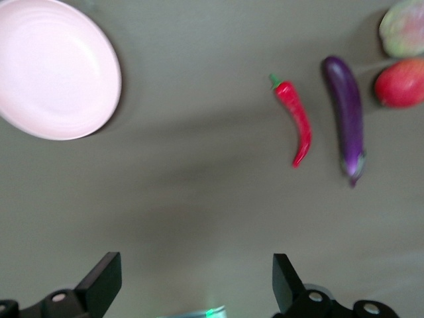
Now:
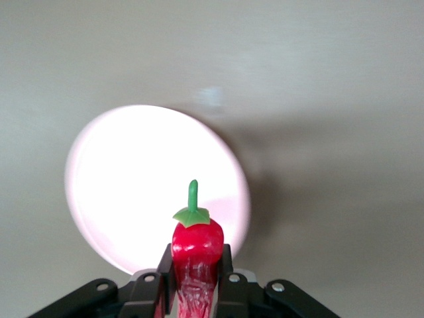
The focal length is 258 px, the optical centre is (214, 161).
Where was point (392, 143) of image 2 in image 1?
[204, 30]
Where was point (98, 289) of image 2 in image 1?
on the gripper
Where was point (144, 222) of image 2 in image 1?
[51, 97]
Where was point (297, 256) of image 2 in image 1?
[161, 111]
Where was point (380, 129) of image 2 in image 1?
[197, 21]
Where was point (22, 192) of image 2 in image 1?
out of view
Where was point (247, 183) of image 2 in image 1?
[122, 61]
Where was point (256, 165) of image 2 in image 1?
[127, 48]
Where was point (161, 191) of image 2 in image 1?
[61, 70]
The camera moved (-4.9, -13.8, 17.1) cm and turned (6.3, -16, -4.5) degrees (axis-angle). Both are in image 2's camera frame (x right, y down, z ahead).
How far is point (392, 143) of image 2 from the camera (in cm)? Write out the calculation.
Same point in image 1: (204, 30)
Lens distortion: small
Without the rotation = (204, 30) rotated by (-6.3, 16, 4.5) degrees = (285, 63)
Shift in x = 285 - 392 = -107 px
Pixels from centre = 285 - 214 = 71 px
Depth = (focal length * move right - pixels from centre * move ahead) / shift = (258 * (-4.9) - 71 * 17.1) / (-107) = (-1264.2 - 1214.1) / (-107) = -2478.3 / (-107) = 23.2 cm
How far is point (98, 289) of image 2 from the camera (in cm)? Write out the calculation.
Same point in image 1: it moves with the camera, so can't triangulate
Estimated depth: about 10.7 cm
